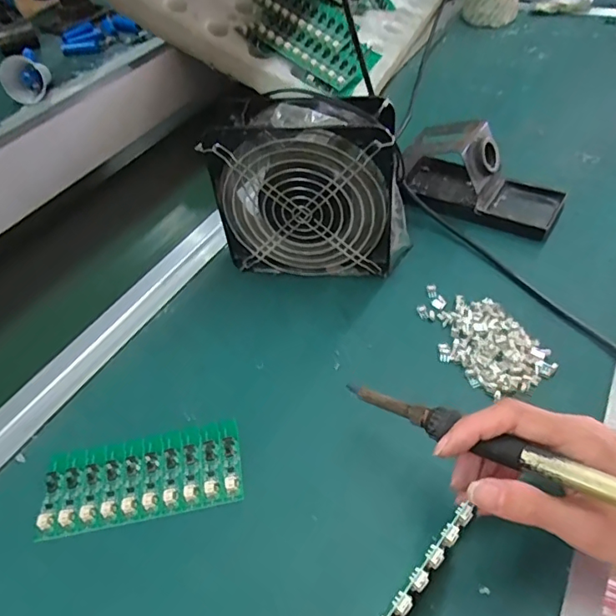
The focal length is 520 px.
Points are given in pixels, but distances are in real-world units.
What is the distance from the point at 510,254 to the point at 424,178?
0.158 metres

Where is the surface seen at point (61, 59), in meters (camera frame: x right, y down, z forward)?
(-0.456, -0.459, 0.964)

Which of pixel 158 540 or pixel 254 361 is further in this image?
pixel 254 361

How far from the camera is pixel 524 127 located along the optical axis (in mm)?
652

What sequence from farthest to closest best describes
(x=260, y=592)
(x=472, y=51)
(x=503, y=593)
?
(x=472, y=51) → (x=260, y=592) → (x=503, y=593)

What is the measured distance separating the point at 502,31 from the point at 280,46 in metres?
0.434

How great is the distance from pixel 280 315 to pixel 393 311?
9.9 centimetres

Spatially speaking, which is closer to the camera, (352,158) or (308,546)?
(308,546)

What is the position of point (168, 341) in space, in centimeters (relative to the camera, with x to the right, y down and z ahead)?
(-12.1, 2.9, 45.2)

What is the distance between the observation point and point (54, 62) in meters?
0.957

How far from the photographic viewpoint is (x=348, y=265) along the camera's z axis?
1.585ft

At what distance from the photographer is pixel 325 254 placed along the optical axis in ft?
1.546

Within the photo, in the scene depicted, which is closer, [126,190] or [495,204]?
[495,204]

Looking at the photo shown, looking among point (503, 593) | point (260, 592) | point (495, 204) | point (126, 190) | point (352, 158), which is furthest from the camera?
point (126, 190)

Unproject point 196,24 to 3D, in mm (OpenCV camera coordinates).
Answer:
(-146, -372, 684)

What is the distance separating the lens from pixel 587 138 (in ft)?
1.990

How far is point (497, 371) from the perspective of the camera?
0.394 metres

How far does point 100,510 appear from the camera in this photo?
0.349 m

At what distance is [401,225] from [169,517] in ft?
0.978

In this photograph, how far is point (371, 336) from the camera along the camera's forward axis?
0.435 meters

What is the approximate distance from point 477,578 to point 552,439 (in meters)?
0.098

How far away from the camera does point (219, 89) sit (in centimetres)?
70.4

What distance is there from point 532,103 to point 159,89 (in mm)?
485
